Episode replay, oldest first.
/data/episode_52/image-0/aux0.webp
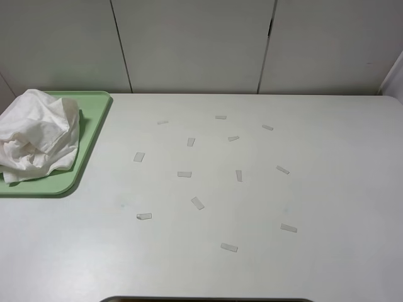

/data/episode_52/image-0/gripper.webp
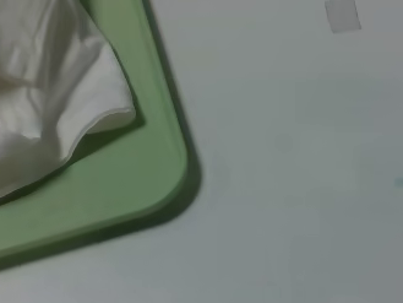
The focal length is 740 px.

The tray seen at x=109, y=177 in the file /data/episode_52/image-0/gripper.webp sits 16.8 inches from the camera.
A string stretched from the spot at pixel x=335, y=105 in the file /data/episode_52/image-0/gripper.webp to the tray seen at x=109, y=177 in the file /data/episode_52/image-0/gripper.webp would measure 5.4 inches.
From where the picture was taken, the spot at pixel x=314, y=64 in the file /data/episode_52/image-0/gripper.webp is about 17.9 inches away.
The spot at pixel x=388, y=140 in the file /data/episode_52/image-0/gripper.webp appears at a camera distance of 16.4 inches.
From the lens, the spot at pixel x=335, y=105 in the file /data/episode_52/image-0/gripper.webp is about 17.1 inches away.
